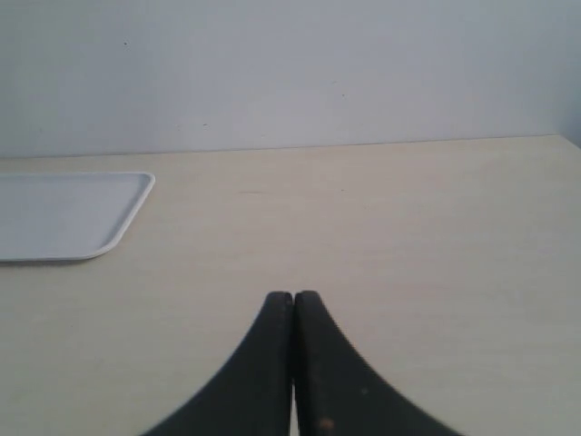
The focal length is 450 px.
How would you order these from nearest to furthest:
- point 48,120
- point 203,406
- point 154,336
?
point 203,406
point 154,336
point 48,120

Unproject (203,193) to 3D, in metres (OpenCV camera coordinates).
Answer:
(-0.113, -0.008, 0.591)

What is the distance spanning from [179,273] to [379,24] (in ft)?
1.400

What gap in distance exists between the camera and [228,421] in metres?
0.064

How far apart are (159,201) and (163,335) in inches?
9.27

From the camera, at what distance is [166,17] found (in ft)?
1.995

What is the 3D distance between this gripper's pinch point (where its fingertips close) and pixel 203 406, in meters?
0.054

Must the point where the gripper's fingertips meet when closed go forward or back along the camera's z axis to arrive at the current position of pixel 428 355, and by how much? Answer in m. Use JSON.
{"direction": "forward", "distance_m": 0.233}

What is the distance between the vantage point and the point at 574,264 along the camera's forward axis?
17.49 inches

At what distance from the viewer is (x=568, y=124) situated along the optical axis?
0.708m

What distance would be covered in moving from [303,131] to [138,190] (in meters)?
0.264

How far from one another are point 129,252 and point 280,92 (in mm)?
326

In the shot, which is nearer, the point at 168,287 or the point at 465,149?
the point at 168,287

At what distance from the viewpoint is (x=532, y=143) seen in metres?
0.704

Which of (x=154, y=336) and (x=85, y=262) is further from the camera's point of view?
(x=85, y=262)

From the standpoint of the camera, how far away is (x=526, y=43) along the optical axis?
2.088 feet

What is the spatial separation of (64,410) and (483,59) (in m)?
0.650

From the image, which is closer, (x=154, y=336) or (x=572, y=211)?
(x=154, y=336)

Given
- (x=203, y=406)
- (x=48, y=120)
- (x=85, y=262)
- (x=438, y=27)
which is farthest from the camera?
(x=48, y=120)

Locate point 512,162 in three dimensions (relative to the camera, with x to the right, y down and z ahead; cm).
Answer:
(32.1, -5.4, 64.8)

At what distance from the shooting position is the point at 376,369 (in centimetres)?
34.3

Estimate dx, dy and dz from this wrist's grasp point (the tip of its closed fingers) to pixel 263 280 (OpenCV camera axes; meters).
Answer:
(-0.027, 0.045, 0.317)

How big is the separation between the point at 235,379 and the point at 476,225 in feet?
1.588

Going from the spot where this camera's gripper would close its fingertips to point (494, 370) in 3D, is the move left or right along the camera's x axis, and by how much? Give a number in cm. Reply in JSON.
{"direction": "right", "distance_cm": 15.3}

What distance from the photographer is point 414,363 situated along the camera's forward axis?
13.64 inches

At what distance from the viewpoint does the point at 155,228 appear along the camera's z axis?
1.714 ft

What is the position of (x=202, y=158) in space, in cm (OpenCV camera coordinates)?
(-13.4, -6.4, 69.3)
